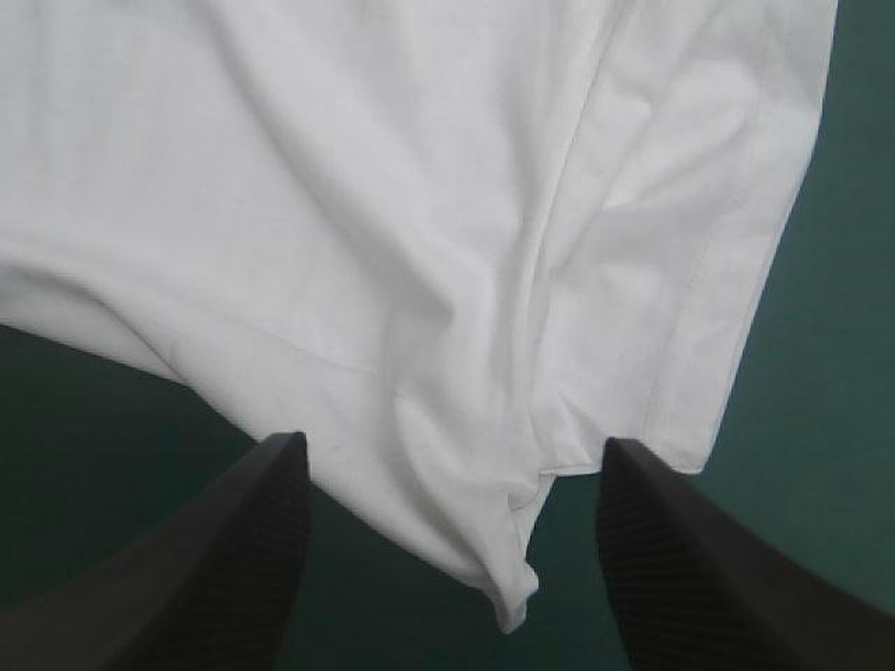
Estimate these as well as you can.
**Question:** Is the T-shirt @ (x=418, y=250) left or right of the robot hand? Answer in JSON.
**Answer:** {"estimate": "left"}

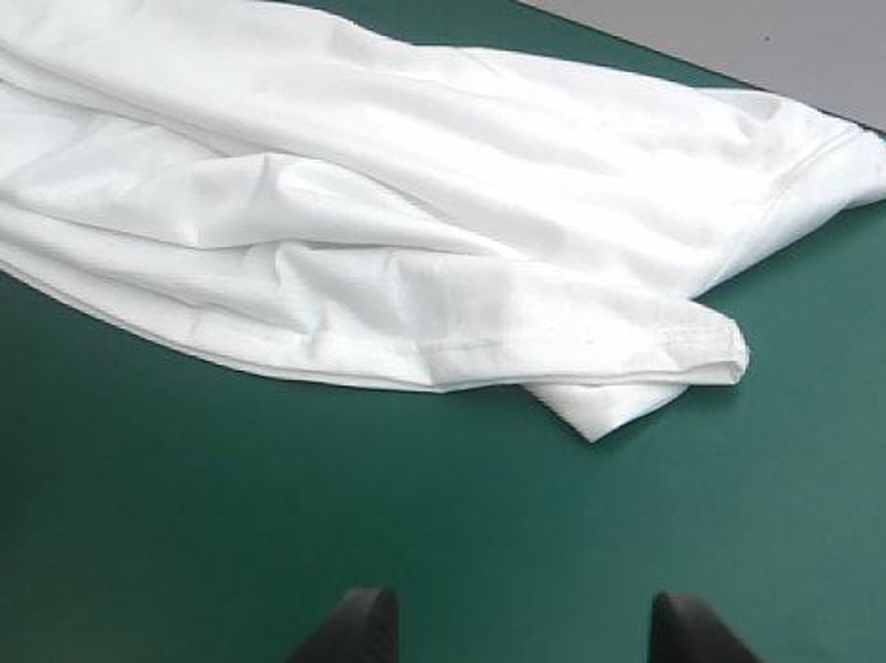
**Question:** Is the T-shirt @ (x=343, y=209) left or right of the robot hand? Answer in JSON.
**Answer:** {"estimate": "left"}

